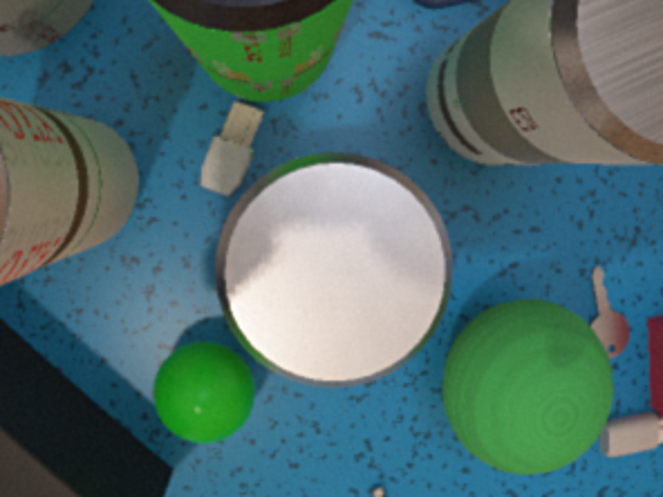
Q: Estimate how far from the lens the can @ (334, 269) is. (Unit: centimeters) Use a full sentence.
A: As far as I can tell, the can @ (334, 269) is 22.6 centimetres from the camera.
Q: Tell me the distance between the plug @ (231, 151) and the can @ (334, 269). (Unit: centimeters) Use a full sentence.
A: distance from the plug @ (231, 151) to the can @ (334, 269) is roughly 6.0 centimetres
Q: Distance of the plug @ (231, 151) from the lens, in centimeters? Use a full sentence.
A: The plug @ (231, 151) has a depth from the camera of 24.1 centimetres.
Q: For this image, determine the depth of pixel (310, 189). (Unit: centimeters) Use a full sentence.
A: From the viewpoint of this photo, pixel (310, 189) is 22.2 centimetres away.
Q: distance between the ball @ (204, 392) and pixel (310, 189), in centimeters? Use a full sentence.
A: The segment joining the ball @ (204, 392) and pixel (310, 189) has a length of 8.1 centimetres.
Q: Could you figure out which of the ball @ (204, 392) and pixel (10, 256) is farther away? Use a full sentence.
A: Between the ball @ (204, 392) and pixel (10, 256), the greater distance from the camera belongs to the ball @ (204, 392).
